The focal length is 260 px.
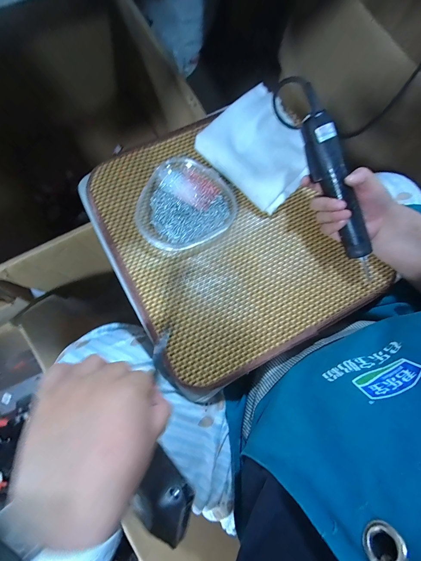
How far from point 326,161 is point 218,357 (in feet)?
0.982

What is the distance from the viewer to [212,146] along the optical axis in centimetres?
40.2

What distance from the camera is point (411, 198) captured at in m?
0.420

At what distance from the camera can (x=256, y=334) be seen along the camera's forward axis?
36.3 cm

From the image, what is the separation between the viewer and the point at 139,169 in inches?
15.99

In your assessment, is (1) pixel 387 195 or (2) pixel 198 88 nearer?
(1) pixel 387 195

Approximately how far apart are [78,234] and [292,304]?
418 mm

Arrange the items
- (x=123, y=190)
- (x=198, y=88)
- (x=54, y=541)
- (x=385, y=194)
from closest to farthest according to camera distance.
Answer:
(x=54, y=541) < (x=385, y=194) < (x=123, y=190) < (x=198, y=88)

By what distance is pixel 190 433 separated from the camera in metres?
0.343

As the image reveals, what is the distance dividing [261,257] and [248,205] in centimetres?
8.8

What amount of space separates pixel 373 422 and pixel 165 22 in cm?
116.0

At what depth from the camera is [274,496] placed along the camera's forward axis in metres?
0.207

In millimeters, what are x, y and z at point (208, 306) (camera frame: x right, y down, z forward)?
(-3, 38, 369)

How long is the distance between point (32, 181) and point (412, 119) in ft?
3.475

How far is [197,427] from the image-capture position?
1.136 feet

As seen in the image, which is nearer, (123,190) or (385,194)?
(385,194)

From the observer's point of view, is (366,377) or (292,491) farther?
(366,377)

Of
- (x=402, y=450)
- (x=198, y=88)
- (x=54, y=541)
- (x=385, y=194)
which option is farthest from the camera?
(x=198, y=88)

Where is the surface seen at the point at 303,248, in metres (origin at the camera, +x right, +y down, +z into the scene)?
(0.143, -0.049, 0.393)

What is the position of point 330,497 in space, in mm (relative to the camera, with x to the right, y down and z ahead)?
(83, 150, 177)

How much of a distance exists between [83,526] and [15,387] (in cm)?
56.2

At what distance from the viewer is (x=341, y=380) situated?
258 mm

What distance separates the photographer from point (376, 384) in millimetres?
244
